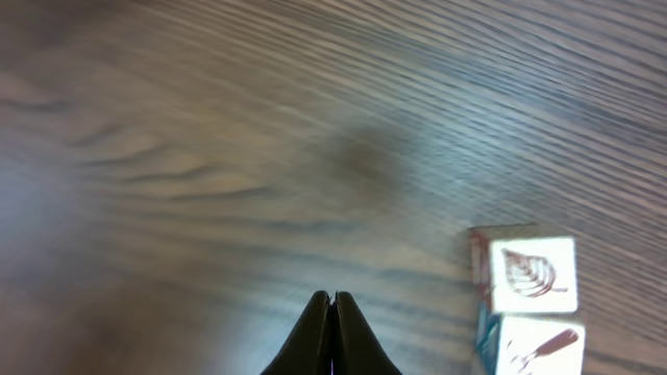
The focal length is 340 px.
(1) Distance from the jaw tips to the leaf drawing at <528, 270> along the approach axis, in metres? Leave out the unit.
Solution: 0.032
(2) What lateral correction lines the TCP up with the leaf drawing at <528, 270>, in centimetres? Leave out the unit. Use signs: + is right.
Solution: +7.6
